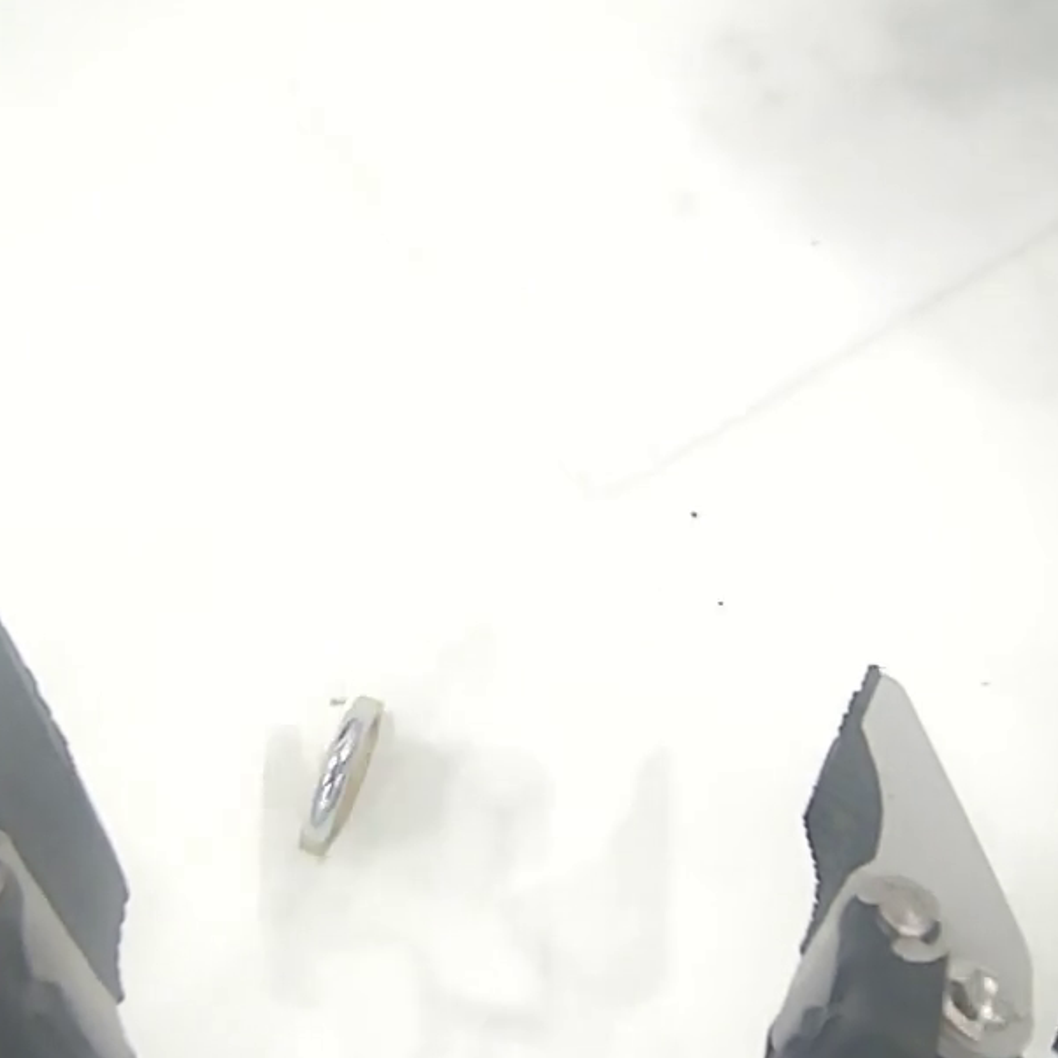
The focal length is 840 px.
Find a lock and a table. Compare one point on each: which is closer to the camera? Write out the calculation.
Lock: at (343, 774), depth ≈ 25.3 cm
Table: at (244, 237), depth ≈ 28.8 cm
Compare the depths: 25.3 < 28.8
Answer: lock
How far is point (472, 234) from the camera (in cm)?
29.4
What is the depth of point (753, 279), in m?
0.30
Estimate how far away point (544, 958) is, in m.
0.25
